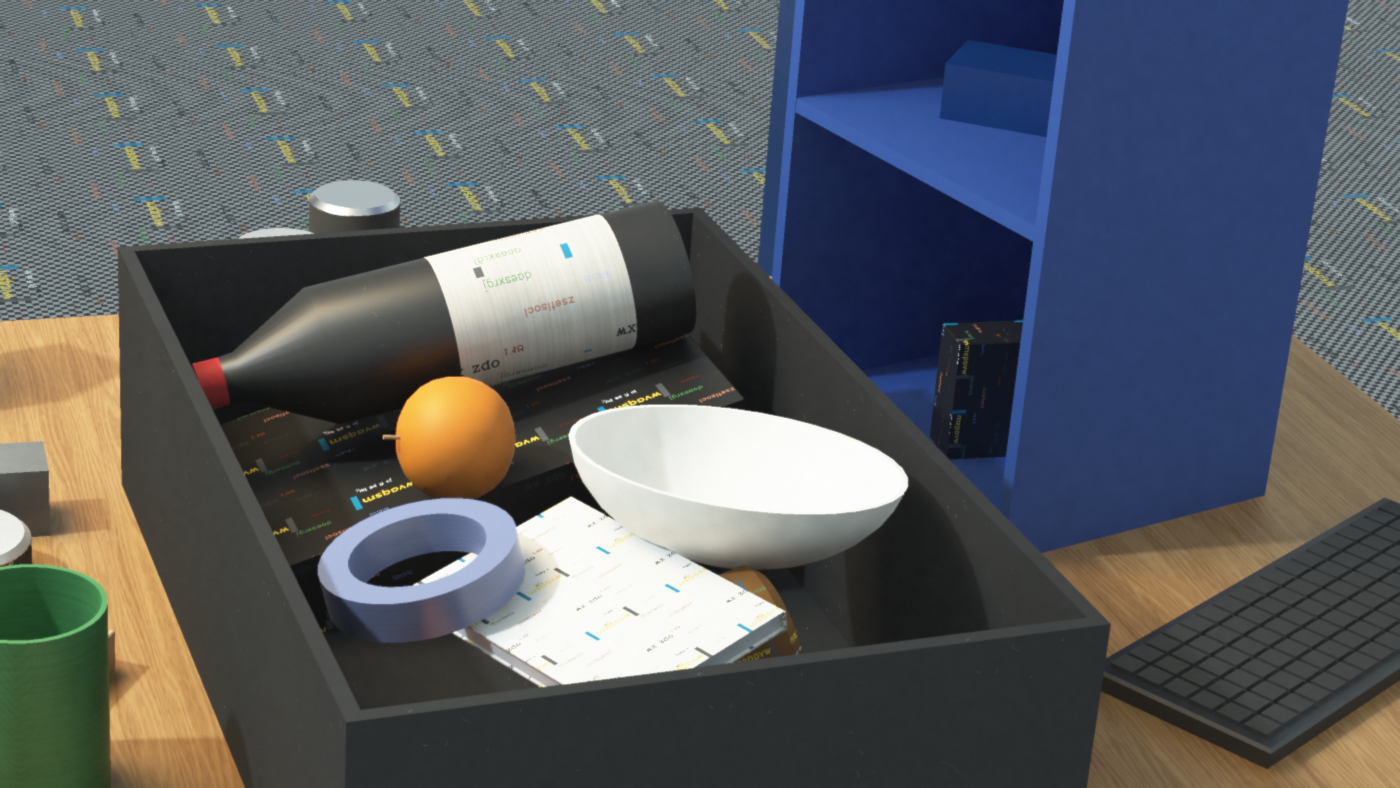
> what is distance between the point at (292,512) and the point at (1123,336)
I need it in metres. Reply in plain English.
About 0.55 m.
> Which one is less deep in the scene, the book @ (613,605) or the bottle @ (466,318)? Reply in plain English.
The book, by the look of it.
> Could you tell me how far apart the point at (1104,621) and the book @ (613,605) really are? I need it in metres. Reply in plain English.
It comes to 0.26 m.
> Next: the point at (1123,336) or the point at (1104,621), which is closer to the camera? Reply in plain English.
The point at (1104,621) sits closer.
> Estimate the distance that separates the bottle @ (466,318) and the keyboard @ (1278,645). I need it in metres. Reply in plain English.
0.54 m
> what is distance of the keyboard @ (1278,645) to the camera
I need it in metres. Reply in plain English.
Roughly 1.76 m from the viewpoint.
